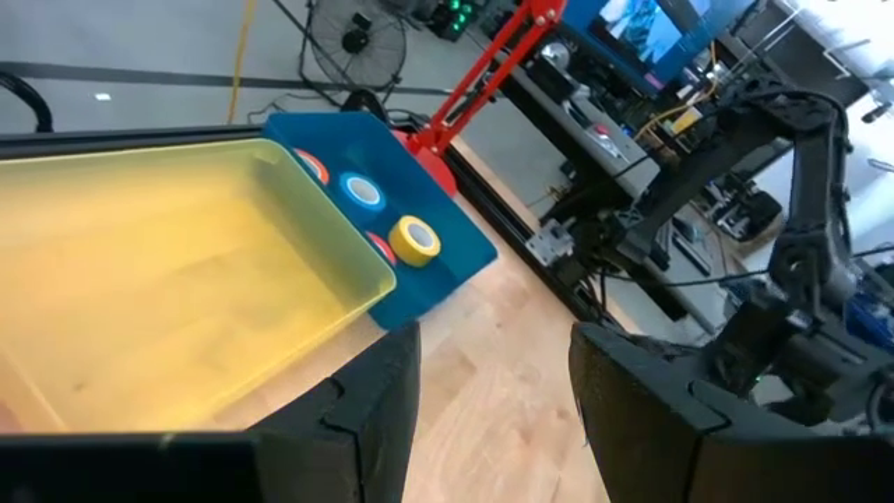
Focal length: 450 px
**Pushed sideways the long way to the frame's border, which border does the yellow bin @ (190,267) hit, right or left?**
right

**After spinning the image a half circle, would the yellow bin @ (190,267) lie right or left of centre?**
right

